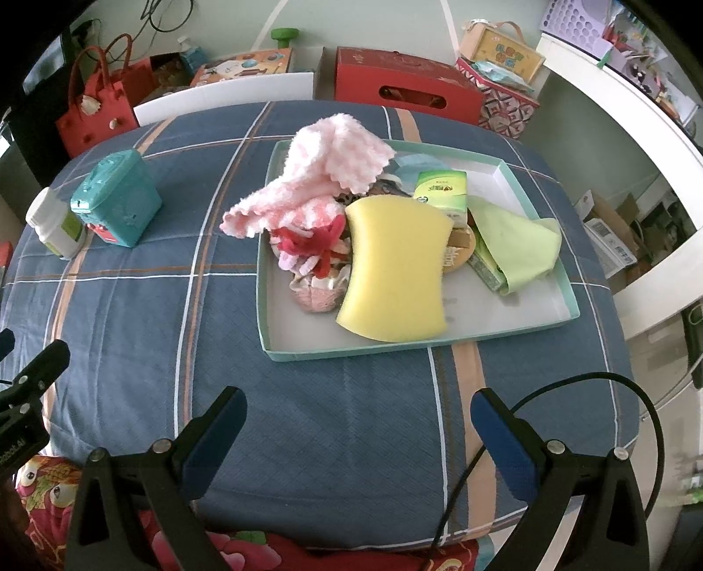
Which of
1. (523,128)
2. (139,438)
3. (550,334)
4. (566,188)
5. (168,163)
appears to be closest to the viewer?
(139,438)

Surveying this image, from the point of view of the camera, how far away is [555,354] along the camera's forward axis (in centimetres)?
21.5

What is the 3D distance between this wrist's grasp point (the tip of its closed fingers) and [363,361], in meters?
0.070

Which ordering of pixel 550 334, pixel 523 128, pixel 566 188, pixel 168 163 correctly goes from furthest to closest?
pixel 566 188
pixel 523 128
pixel 168 163
pixel 550 334

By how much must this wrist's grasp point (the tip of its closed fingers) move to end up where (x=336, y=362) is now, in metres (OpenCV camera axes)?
(-0.015, 0.002, 0.068)

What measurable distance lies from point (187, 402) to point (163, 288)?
4.18 inches

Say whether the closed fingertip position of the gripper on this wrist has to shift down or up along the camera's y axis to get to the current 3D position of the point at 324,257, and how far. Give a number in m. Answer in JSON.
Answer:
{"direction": "up", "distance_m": 0.072}

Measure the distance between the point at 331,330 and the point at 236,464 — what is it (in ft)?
0.412

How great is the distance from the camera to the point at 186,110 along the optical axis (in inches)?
13.85

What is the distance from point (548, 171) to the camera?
35.9 centimetres

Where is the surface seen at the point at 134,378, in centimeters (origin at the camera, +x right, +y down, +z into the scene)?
(-18.7, 5.8, 16.6)

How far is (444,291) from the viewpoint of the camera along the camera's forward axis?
227 mm

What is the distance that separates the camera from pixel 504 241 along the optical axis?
207 millimetres

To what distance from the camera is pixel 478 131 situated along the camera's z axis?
377 mm

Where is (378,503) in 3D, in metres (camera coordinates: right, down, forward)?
(0.017, 0.140, 0.159)

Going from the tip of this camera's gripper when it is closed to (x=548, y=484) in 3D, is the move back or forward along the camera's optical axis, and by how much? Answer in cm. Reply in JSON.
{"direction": "back", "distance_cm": 8.2}

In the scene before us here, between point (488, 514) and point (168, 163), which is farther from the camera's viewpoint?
point (168, 163)

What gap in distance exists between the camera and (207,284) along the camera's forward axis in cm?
20.8

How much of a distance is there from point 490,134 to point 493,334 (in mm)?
420

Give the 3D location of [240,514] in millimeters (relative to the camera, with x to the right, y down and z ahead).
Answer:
(-84, 149, 142)

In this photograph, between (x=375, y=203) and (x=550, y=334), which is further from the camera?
(x=550, y=334)

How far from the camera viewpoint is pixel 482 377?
20.3 centimetres

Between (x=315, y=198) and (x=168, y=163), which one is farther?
(x=168, y=163)

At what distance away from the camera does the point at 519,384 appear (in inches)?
7.96

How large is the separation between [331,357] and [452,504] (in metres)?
0.154

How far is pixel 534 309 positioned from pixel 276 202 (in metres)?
0.257

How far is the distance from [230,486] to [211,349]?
0.106 meters
